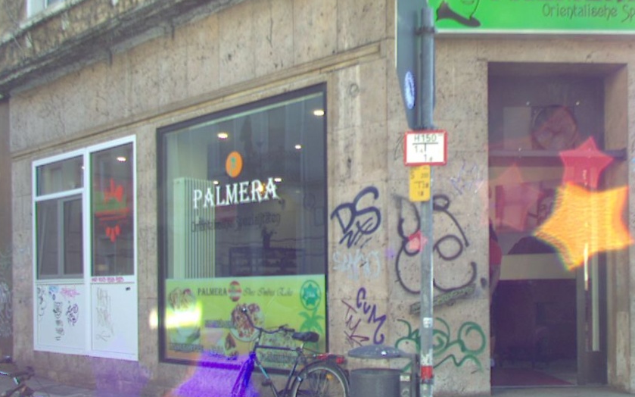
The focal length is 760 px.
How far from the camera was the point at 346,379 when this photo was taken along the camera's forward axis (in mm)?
6638

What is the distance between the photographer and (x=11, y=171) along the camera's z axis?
12.0 metres

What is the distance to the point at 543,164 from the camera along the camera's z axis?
7.29 meters

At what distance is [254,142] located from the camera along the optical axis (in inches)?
381

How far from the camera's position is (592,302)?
28.4ft

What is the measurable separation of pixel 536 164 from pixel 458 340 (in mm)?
1884

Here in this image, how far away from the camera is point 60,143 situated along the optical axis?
10814mm

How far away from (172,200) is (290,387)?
10.2ft

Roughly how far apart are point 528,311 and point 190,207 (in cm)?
414

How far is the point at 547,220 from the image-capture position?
10636 millimetres

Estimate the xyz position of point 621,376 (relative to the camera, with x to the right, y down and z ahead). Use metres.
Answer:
(2.78, 1.58, 6.80)

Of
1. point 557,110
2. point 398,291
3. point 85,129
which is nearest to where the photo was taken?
point 398,291

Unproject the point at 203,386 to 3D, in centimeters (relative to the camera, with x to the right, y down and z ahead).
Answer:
(-127, 203, 827)

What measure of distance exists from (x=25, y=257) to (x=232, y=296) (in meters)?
4.87

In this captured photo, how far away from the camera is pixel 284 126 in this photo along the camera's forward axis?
28.8ft

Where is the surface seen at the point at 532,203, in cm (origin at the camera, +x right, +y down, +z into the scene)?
(305, 8, 1078)

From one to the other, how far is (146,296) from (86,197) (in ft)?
6.32

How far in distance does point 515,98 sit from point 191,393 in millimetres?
4644

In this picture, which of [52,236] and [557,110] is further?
[52,236]

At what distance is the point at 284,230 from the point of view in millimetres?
14373

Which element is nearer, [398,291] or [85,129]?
[398,291]

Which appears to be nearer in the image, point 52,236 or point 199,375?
point 199,375

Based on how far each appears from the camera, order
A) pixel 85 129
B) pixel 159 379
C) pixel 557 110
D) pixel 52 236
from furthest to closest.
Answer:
pixel 52 236, pixel 85 129, pixel 159 379, pixel 557 110
